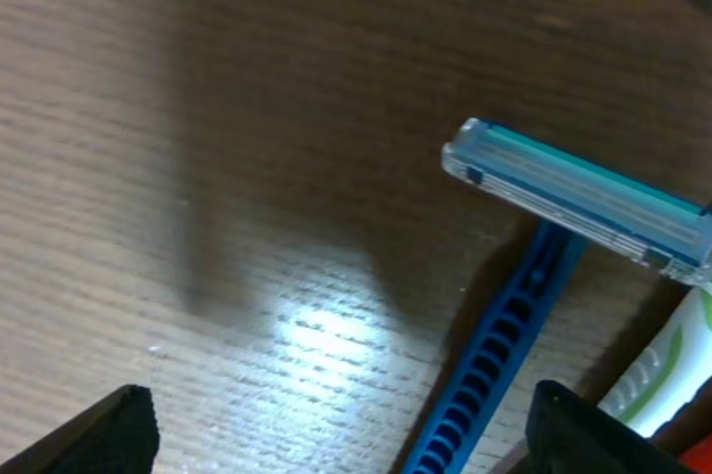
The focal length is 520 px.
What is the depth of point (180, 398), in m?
0.124
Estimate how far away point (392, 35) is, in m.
0.093
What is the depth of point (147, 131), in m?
0.104
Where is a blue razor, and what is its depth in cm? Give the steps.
Location: (620, 212)
Opposite edges: (571, 230), (598, 167)
Span in pixels = sqrt((598 - 571)**2 + (230 - 167)**2) = 69 px
Real span ~ 1.1 cm
Depth = focal length * real span / span in pixels = 520 * 1.1 / 69 = 8.3 cm
